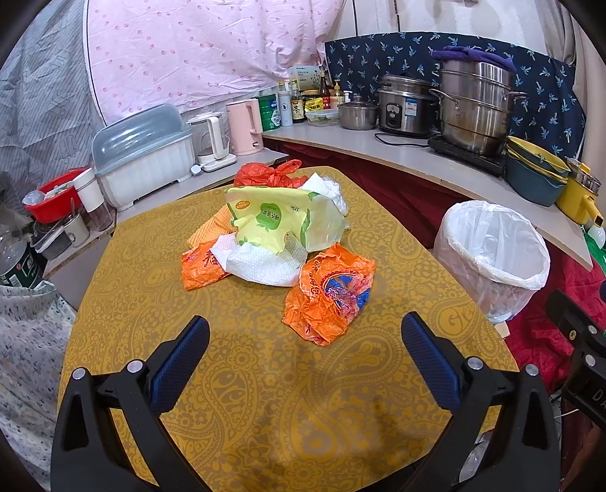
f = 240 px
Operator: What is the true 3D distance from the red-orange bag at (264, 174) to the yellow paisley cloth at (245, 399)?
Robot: Best guess: 366 millimetres.
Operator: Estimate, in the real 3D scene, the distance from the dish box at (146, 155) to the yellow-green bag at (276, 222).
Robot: I get 633 millimetres.
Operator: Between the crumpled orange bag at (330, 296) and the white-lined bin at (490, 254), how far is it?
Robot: 474 millimetres
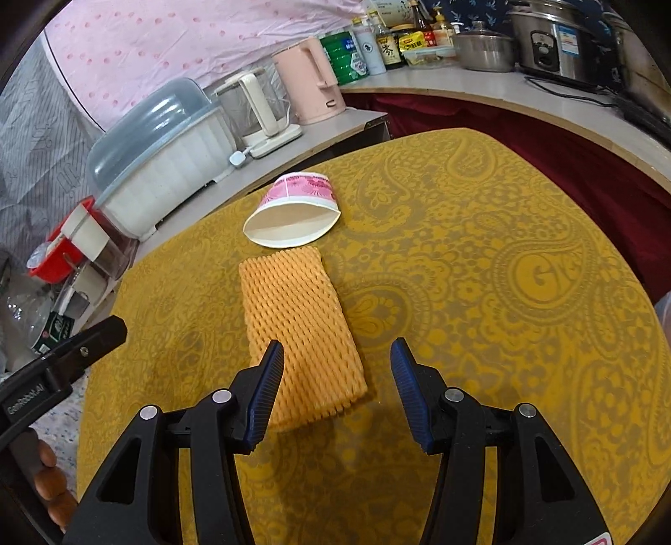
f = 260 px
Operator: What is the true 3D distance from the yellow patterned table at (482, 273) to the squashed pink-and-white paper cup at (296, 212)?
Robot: Best guess: 157 millimetres.
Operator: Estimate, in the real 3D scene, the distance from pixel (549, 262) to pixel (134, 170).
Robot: I get 695 millimetres.
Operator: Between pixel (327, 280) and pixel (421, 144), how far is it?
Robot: 234 millimetres
